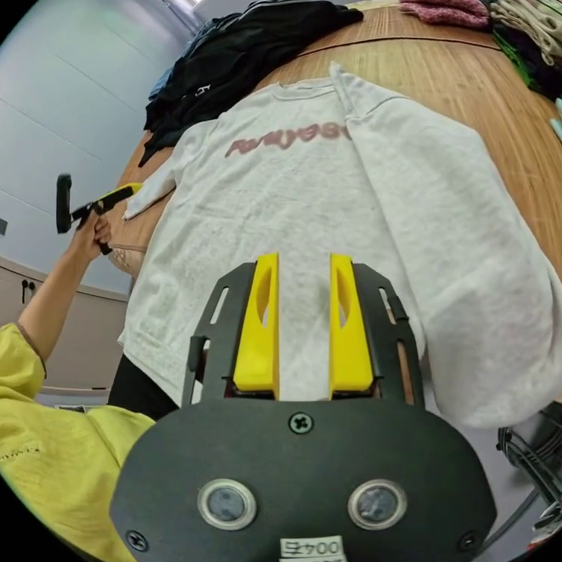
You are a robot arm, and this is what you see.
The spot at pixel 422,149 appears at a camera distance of 17 centimetres.
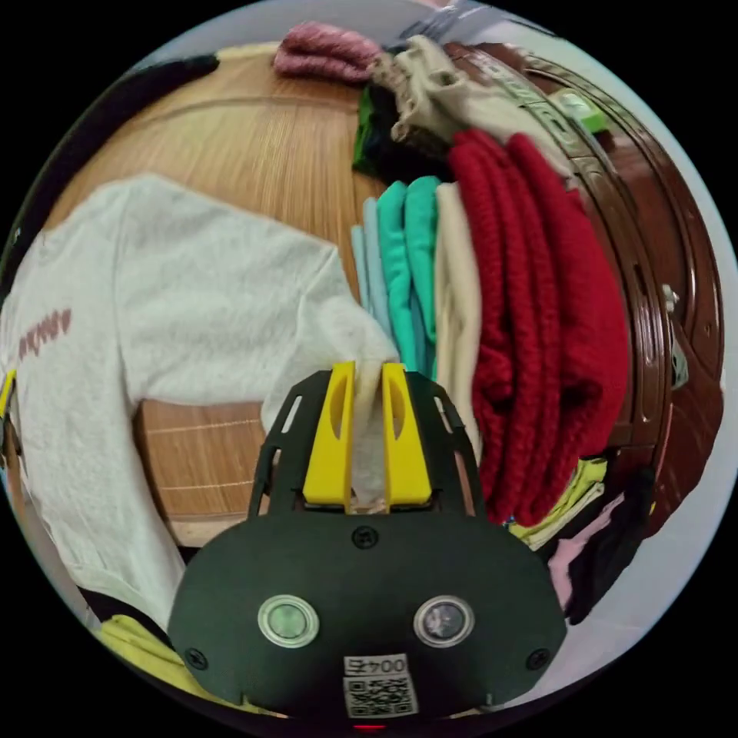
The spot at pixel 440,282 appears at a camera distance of 17 centimetres.
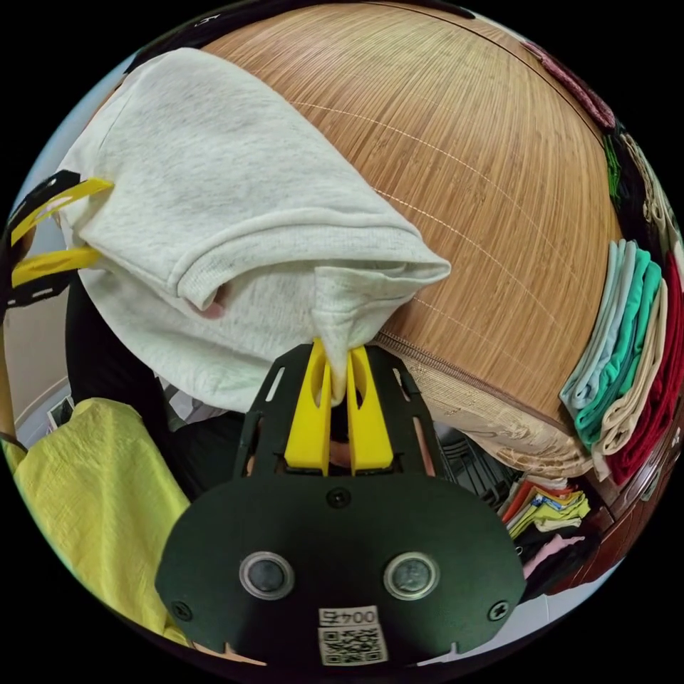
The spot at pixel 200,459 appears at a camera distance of 25 centimetres.
